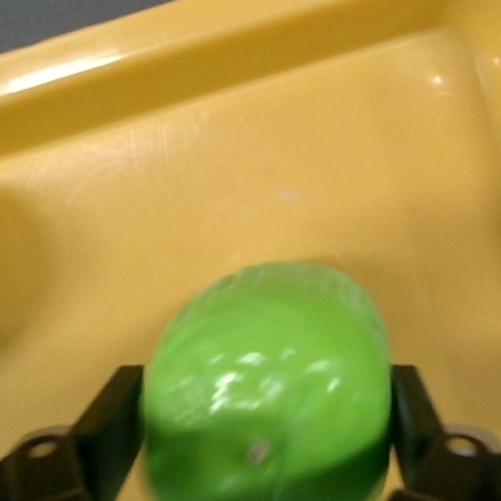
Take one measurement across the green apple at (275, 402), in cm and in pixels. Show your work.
Physical size: about 5.9 cm
Edges: (142, 402), (389, 402)
Apparent size = 389 - 142 = 247 px
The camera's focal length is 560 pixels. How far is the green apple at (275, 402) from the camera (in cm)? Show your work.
Distance from the camera = focal length * physical size / apparent size = 560 * 5.9 / 247 = 13.4 cm
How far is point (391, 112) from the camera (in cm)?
19.3
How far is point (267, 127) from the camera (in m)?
0.194
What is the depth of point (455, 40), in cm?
19.2
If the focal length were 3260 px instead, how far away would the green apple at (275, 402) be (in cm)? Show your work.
Distance from the camera = focal length * physical size / apparent size = 3260 * 5.9 / 247 = 77.9 cm
